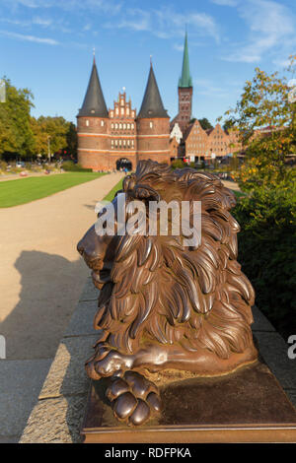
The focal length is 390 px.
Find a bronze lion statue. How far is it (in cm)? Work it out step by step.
Pixel: (168, 294)
Endpoints: (142, 422), (189, 169)
Size in pixels = √((189 − 142)² + (422 − 169)²) = 257 px
Real size ≈ 100.0 cm
Depth = focal length × real size ÷ size in pixels = 390 × 100.0 ÷ 257 = 151.8 cm
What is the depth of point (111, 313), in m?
1.528
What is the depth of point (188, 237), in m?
1.530
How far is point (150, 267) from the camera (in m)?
1.524
